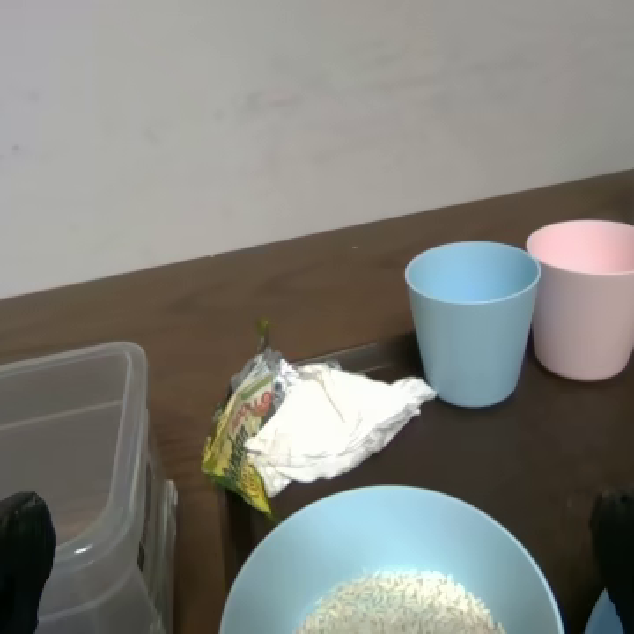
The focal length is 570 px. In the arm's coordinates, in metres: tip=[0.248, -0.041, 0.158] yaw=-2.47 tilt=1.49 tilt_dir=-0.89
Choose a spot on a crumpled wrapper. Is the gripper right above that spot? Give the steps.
Crumpled wrapper: at (238, 434)
Where the gripper would land: below the image
Offset right in the image ≈ -0.060 m
Offset up in the image ≈ 0.170 m
Image right, in the arm's axes = (cos(yaw), sin(yaw)) = (cos(-2.47), sin(-2.47)) = (-0.783, -0.622)
Image up, in the arm's axes = (-sin(yaw), cos(yaw)) = (0.622, -0.783)
Move = offset right × image right + offset up × image up = -0.060 × (-0.783, -0.622) + 0.170 × (0.622, -0.783) = (0.153, -0.096) m
Target = tip + move = (0.248, -0.041) + (0.153, -0.096) = (0.401, -0.137) m
Distance to move = √(0.153² + (-0.096)²) = 0.181 m
Lined up (within 0.02 m)? 0.181 ≥ 0.02, so no
